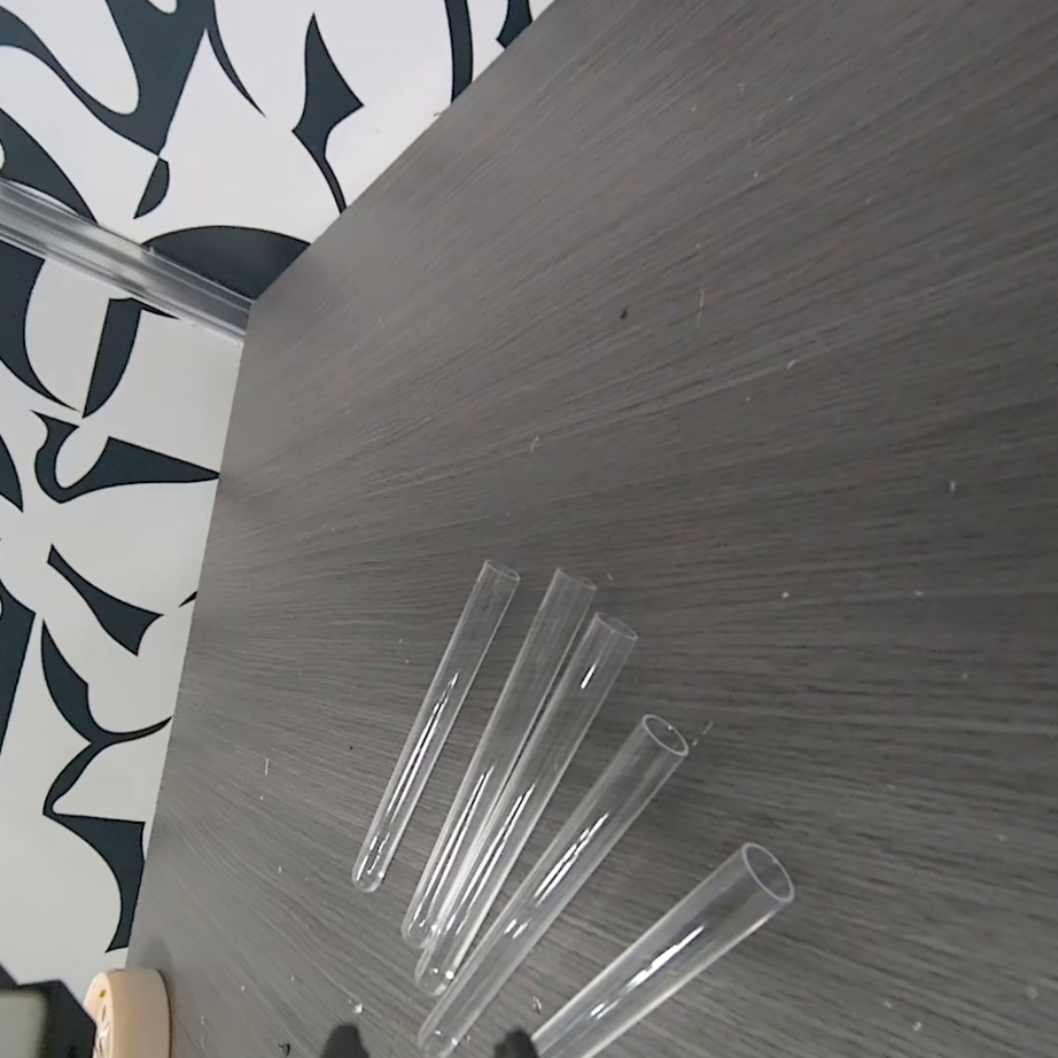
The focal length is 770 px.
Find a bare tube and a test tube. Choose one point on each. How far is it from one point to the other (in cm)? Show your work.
Bare tube: at (570, 594), depth ≈ 26.4 cm
Test tube: at (746, 891), depth ≈ 19.5 cm
Gap in the image plane ≈ 8.0 cm
Depth gap = 26.4 - 19.5 = 6.9 cm
Distance = √(gap in the image plane² + depth gap²) = √(8.0² + 6.9²) = 10.6 cm
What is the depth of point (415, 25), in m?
0.44
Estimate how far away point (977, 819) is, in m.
0.16
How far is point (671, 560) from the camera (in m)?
0.24
